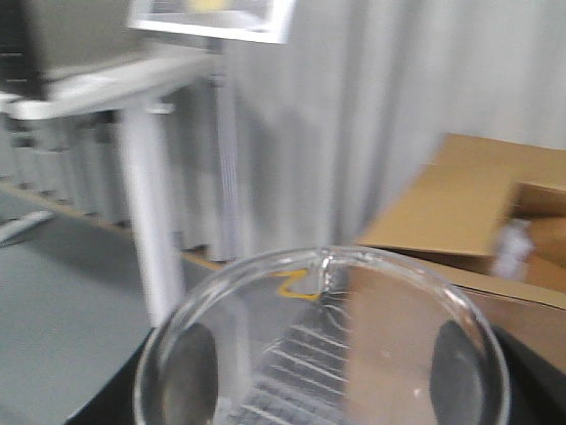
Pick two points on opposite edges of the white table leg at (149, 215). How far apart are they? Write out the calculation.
Actual span: about 9.0 cm
Endpoints: (131, 218), (169, 212)
Span in pixels = sqrt((169 - 131)^2 + (218 - 212)^2) = 38 px
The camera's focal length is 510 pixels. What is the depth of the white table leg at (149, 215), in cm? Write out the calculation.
Depth = focal length * actual span / span in pixels = 510 * 9.0 / 38 = 120.8 cm
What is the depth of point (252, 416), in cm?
11.4
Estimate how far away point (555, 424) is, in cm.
7.9
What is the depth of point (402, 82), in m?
1.35
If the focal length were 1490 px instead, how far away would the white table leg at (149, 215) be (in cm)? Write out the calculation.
Depth = focal length * actual span / span in pixels = 1490 * 9.0 / 38 = 352.9 cm
